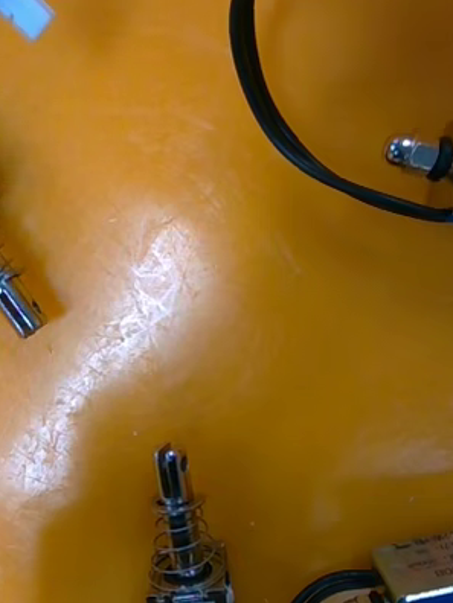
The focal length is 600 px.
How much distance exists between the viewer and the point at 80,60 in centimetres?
9.8

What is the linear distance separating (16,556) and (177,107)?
0.287 ft

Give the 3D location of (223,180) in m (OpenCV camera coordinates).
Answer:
(-0.001, -0.019, 0.100)

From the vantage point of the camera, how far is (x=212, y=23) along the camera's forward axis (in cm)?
9.7

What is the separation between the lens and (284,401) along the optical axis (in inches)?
4.09

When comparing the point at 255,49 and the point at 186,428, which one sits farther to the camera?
the point at 186,428

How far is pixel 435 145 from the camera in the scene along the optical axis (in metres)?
0.088

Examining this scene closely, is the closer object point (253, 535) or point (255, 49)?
point (255, 49)

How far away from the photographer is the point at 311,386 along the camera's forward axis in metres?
0.104

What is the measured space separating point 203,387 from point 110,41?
5.8cm

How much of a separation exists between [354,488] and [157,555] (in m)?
0.037

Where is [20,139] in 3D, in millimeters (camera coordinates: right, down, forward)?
(-34, -27, 100)

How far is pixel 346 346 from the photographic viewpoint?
0.103 metres

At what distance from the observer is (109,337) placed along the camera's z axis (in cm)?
10.3

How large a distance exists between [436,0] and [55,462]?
3.83 inches

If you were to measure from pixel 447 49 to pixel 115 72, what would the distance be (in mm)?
51

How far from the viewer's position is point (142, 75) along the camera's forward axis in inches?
3.87

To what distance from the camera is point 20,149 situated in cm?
10.0

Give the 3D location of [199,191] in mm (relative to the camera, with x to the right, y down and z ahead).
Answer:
(-5, -18, 100)

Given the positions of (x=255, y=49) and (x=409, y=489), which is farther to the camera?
(x=409, y=489)

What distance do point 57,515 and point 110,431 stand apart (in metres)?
0.020
